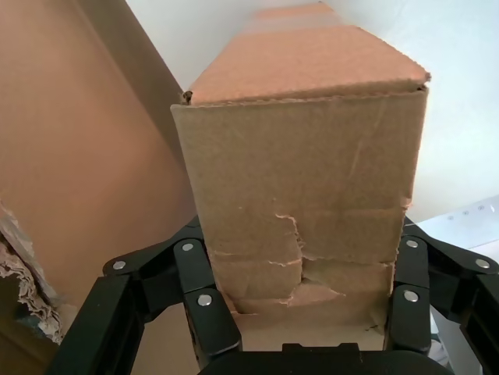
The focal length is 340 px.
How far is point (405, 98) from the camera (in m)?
0.067
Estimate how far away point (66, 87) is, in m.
0.235
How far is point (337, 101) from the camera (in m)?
0.068
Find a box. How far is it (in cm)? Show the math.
Pixel: (300, 117)
Edges: (182, 151), (412, 184)
Size in pixels = sqrt((412 - 182)^2 + (184 - 151)^2) = 232 px
Actual size ≈ 5.2 cm
Distance from the camera = focal length * actual size / size in pixels = 340 * 5.2 / 232 = 7.6 cm
